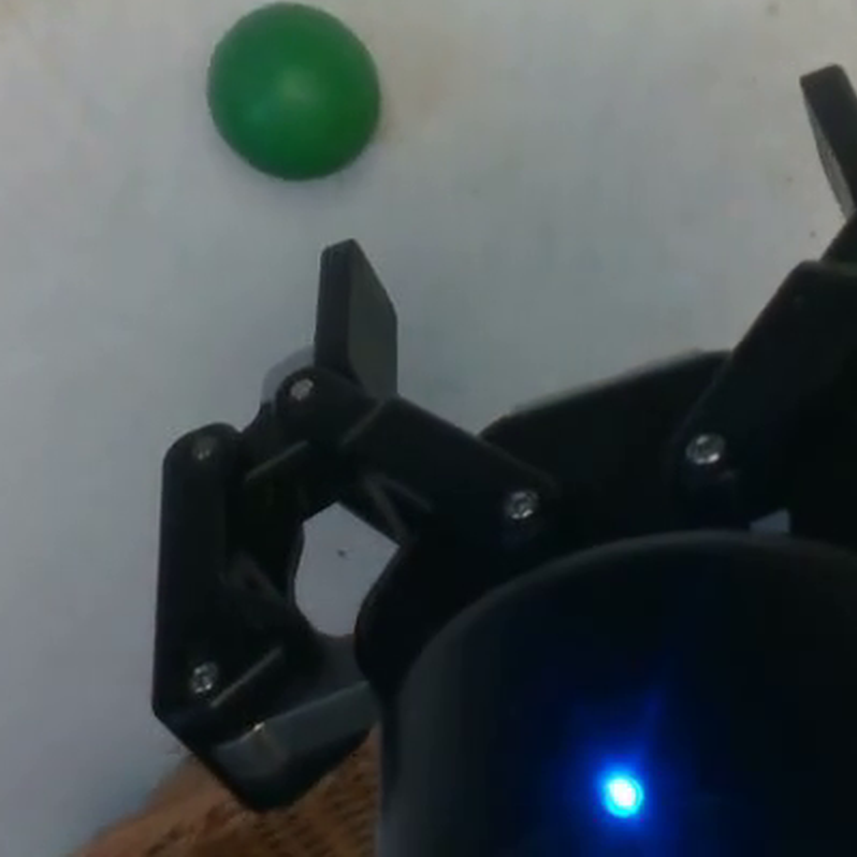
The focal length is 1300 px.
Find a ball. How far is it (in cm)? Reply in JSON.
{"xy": [293, 89], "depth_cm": 31.4}
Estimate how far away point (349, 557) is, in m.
0.41
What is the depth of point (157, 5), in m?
0.35
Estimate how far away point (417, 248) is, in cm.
37.1
